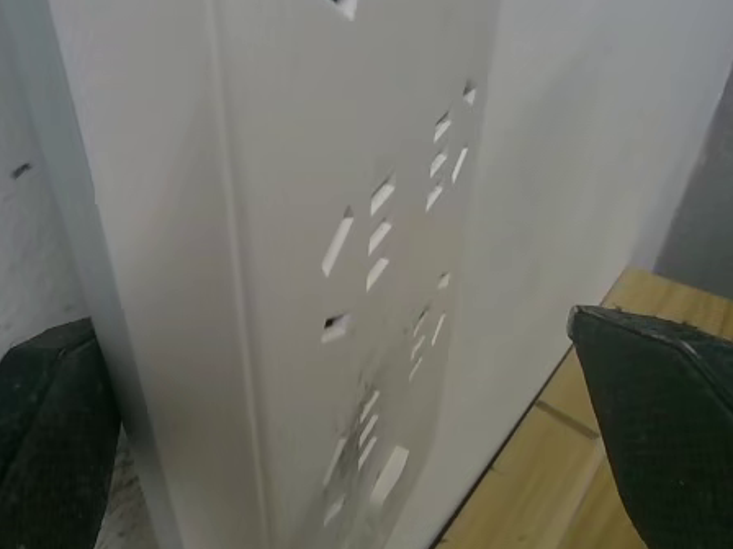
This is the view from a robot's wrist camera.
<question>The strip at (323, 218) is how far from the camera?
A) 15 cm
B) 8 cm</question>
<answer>B</answer>
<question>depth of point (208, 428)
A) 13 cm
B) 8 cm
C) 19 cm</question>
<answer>B</answer>
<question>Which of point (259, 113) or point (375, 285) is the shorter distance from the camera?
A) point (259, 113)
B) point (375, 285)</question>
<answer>A</answer>
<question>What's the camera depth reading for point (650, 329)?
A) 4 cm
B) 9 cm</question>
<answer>B</answer>
